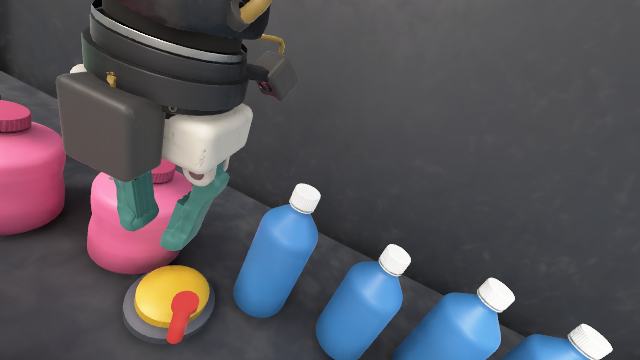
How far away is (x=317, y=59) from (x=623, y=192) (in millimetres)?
581

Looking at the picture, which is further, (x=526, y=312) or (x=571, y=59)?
(x=526, y=312)

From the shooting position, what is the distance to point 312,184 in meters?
0.608

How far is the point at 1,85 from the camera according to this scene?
0.583 metres

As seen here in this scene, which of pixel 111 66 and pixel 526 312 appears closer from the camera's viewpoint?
pixel 111 66

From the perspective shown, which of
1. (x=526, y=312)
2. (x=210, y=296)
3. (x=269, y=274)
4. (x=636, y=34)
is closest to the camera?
(x=269, y=274)

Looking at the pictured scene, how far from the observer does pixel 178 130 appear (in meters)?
0.126

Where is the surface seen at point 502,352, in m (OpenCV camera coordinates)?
(0.338, 0.320, 0.527)

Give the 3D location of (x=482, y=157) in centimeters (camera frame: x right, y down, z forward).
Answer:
(29.6, -4.1, 51.7)

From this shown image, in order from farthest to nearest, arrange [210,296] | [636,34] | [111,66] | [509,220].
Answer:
[509,220] → [636,34] → [210,296] → [111,66]

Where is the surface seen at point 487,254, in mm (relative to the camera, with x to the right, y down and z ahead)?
(344, 153, 584)

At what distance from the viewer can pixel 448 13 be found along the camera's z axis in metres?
0.450

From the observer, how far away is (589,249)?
0.538 m

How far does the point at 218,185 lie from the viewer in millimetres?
158

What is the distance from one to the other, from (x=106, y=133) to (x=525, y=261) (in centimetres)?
70.3

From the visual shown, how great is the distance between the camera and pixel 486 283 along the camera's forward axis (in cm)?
33.2

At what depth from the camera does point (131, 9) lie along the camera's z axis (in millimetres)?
103

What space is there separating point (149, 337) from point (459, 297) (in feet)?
1.179

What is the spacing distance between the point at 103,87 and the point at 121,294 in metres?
0.324

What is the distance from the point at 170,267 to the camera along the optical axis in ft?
1.179

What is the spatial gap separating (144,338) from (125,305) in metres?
0.044

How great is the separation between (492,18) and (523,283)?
51.3cm

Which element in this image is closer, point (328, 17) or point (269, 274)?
point (269, 274)
